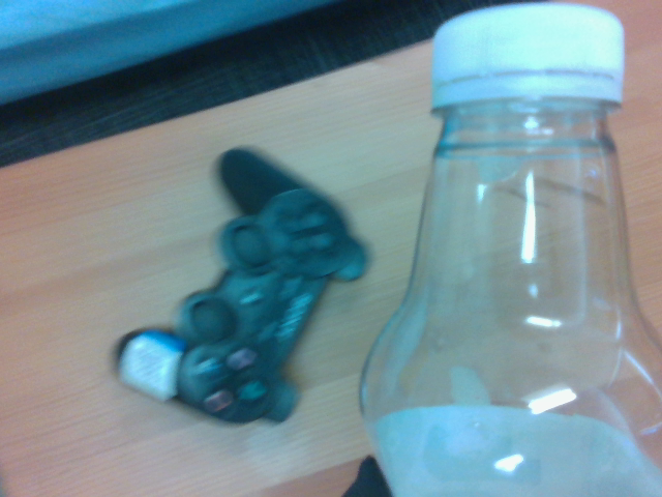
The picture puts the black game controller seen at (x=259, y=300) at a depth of 0.31 m.
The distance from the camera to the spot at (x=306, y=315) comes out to 0.33 m.
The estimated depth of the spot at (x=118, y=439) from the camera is 0.33 m.
